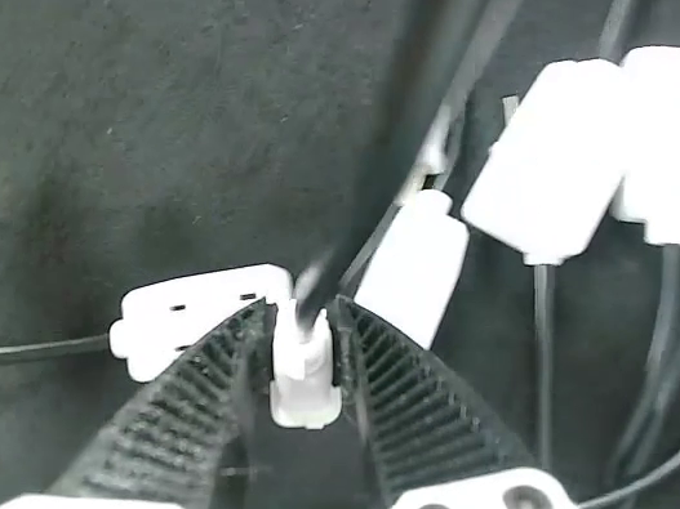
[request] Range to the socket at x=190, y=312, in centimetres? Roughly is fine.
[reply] 16
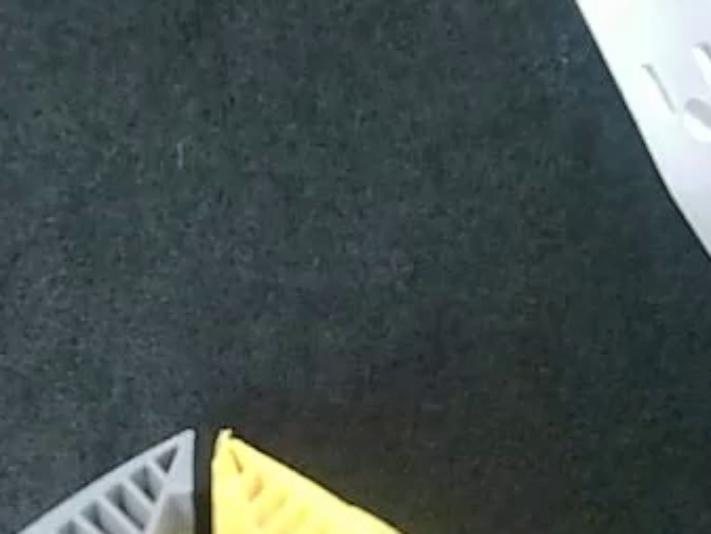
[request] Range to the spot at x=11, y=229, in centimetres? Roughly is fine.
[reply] 13
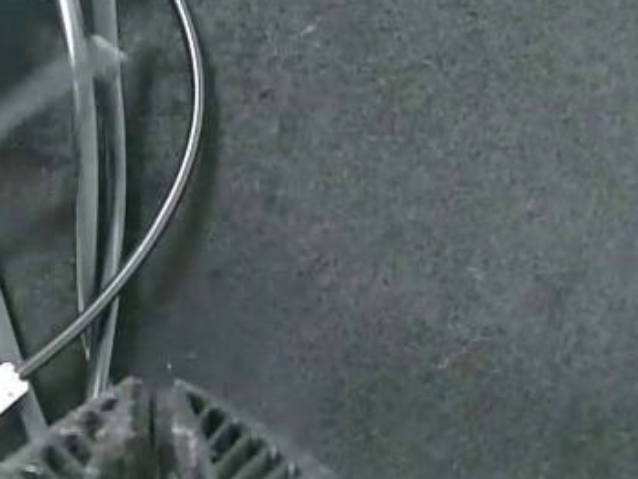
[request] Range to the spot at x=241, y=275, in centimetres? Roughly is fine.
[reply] 18
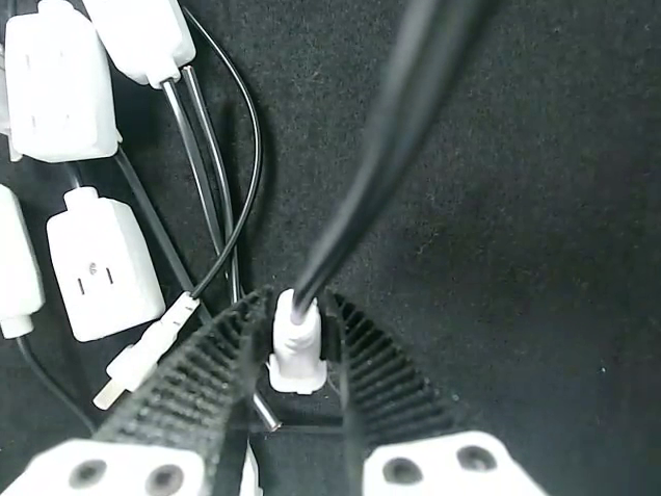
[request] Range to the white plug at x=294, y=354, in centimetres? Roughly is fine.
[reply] 12
